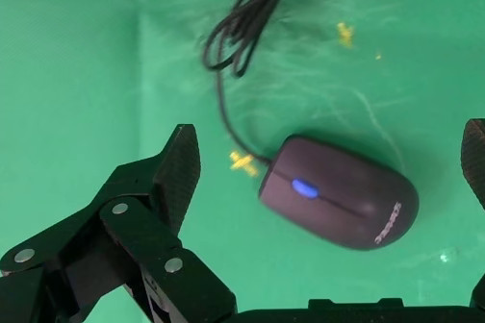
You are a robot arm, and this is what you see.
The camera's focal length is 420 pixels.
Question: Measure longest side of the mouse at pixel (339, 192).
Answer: I'd guess 10.3 cm.

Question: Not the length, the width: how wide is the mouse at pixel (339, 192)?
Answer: My estimate is 6.1 cm.

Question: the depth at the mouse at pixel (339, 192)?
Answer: It's about 26.5 cm away.

